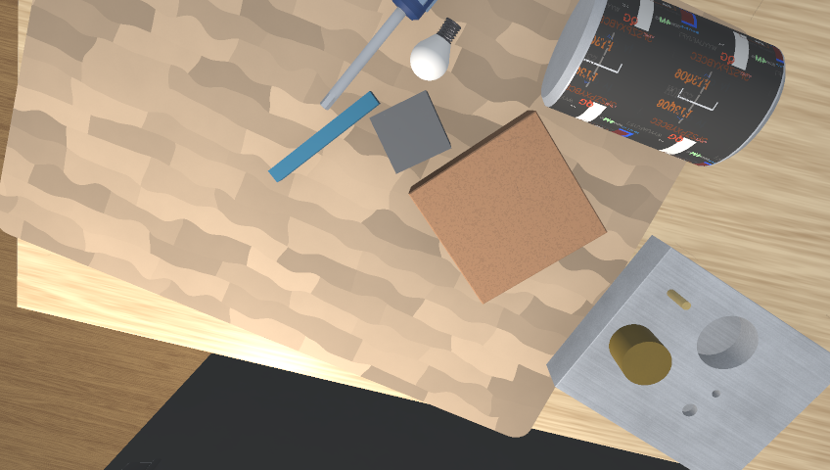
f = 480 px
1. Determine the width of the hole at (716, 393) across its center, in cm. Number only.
0.6
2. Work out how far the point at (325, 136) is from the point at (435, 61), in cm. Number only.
9.0
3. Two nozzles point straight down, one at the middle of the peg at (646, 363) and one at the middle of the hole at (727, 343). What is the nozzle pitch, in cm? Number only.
6.4
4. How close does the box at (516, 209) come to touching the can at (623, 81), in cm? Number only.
0.6
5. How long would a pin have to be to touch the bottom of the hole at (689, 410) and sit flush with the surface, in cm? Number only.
0.6
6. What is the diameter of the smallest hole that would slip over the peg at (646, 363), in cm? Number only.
3.2
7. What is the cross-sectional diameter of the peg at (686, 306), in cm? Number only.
0.6
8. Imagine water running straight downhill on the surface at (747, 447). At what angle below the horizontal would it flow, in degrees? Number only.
0
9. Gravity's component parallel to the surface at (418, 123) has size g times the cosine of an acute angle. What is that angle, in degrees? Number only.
90
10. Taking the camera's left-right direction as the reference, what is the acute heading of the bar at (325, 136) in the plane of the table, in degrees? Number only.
36
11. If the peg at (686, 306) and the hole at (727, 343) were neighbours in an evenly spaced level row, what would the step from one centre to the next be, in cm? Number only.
5.6
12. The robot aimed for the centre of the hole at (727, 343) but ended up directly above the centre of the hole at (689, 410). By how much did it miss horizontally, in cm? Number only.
5.7
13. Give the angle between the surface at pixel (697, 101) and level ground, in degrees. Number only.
14
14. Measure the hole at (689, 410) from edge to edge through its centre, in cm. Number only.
1.0
